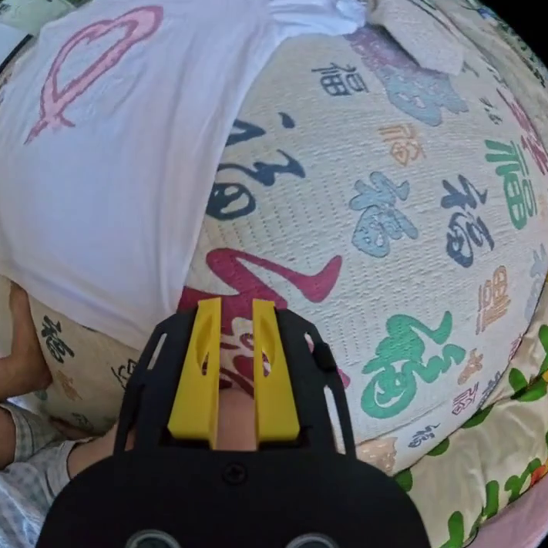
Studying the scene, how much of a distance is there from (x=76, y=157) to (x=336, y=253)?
0.305 m

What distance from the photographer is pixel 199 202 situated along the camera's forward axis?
0.182 metres

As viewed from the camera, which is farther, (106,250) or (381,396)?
(381,396)

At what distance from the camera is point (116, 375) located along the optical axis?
0.666 feet

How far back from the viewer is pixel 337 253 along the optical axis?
7.65 inches

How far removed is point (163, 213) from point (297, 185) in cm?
12.4

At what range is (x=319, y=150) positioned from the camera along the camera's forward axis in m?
0.182

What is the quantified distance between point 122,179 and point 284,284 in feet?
0.629

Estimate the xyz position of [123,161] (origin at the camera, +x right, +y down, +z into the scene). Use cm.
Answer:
(-14.5, -12.1, 17.2)

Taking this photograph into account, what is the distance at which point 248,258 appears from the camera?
190 mm

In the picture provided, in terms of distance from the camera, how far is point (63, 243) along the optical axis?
0.583 feet

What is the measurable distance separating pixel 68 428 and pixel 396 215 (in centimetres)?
65.2

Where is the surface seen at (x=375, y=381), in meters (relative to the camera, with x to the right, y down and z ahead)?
(0.119, 0.114, 0.213)

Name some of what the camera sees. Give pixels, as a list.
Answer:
- bed [423, 186]

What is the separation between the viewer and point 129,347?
7.76 inches

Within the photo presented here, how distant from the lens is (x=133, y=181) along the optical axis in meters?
0.176

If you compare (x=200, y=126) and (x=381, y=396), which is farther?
(x=381, y=396)
